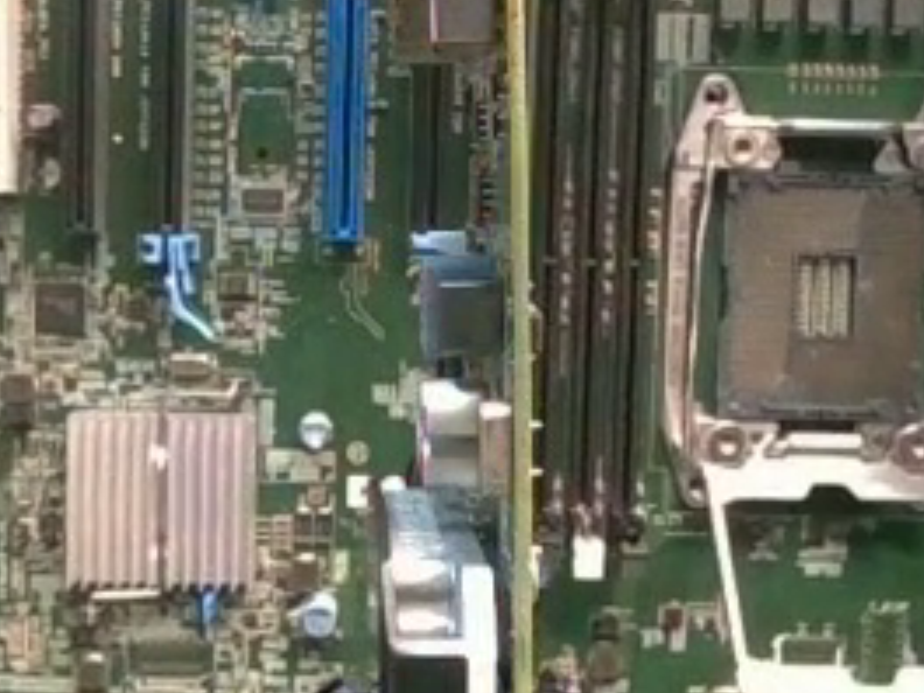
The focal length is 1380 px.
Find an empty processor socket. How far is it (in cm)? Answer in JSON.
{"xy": [824, 292], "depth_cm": 33.0}
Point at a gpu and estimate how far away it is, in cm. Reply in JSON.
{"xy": [456, 663], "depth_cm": 12.7}
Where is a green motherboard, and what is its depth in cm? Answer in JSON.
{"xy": [215, 169], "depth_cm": 32.7}
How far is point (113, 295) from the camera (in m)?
0.328
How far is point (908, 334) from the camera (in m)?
0.332
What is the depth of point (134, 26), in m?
0.324
